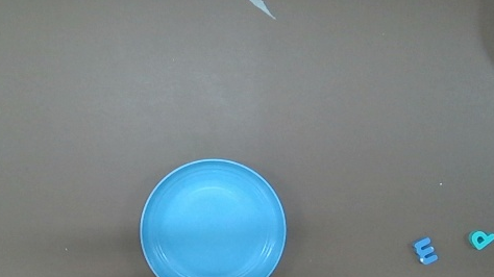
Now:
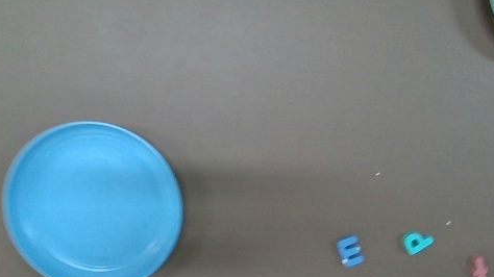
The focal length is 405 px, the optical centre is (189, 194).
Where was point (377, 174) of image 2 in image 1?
[440, 184]
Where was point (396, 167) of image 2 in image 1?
[455, 177]
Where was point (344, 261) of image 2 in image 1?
[421, 260]
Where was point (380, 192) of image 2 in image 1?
[445, 198]
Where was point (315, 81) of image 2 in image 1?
[382, 114]
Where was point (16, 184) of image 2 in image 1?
[149, 215]
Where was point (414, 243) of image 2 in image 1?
[479, 239]
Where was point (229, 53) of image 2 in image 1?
[312, 98]
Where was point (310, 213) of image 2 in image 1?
[388, 221]
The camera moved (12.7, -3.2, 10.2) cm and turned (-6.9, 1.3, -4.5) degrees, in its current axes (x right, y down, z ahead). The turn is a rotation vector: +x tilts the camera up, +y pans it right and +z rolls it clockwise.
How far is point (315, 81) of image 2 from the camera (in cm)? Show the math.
Match in image 1: (382, 114)
Lens distortion: small
Without the rotation = (382, 114) rotated by (6.9, -1.3, 4.5) degrees = (384, 79)
Parallax in x = 384 - 315 = 69 px
Pixels from centre = 384 - 189 = 195 px
Depth = (focal length * move right - pixels from centre * move ahead) / parallax = (405 * 12.7 - 195 * 10.2) / 69 = (5143.5 - 1989) / 69 = 3154.5 / 69 = 45.7 cm
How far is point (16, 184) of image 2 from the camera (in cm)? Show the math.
Match in image 1: (149, 215)
Lens distortion: small
Without the rotation = (149, 215) rotated by (6.9, -1.3, 4.5) degrees = (140, 163)
Parallax in x = 140 - 16 = 124 px
Pixels from centre = 140 - 189 = -49 px
Depth = (focal length * move right - pixels from centre * move ahead) / parallax = (405 * 12.7 - (-49) * 10.2) / 124 = (5143.5 - (-499.8)) / 124 = 5643.3 / 124 = 45.5 cm
